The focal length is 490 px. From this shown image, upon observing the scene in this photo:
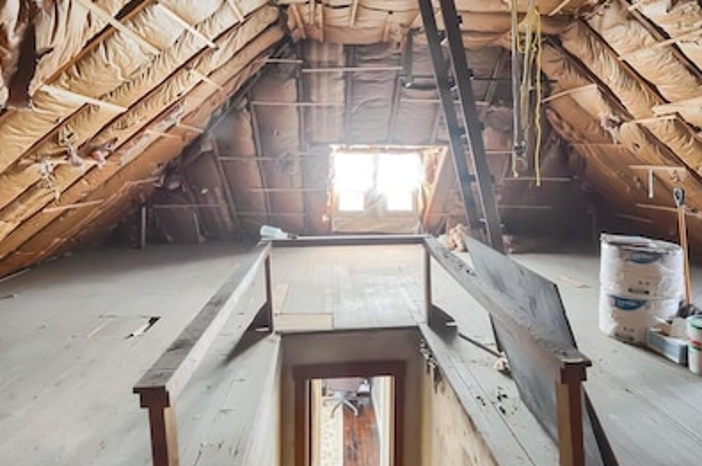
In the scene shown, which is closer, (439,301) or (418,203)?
(439,301)

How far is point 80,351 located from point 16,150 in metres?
1.37

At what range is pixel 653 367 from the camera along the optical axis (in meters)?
3.01

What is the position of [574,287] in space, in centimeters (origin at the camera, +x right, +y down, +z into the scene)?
(225, 52, 492)

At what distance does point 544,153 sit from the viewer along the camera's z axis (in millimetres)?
6548

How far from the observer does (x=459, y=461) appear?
279cm

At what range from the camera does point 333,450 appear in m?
8.83

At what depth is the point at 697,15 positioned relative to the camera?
2.92m

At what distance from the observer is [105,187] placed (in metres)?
5.13

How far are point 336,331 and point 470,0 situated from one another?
9.03 ft

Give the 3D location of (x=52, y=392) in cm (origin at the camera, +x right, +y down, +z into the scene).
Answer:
(-163, 85, 289)

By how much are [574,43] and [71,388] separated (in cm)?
459

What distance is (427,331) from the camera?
364 centimetres

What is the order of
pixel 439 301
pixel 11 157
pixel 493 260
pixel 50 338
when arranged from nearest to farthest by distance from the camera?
pixel 493 260 → pixel 11 157 → pixel 50 338 → pixel 439 301

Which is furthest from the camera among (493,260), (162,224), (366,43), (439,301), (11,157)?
(162,224)

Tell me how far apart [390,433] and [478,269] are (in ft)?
6.73

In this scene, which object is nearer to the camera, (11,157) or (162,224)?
(11,157)

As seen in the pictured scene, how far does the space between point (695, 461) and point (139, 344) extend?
10.7 ft

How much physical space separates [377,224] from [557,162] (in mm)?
2666

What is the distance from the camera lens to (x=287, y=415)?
12.2ft

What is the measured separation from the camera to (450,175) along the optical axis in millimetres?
6644

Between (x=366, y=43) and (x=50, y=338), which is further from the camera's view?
(x=366, y=43)

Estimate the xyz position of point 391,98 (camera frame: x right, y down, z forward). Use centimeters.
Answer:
(51, -165, 582)
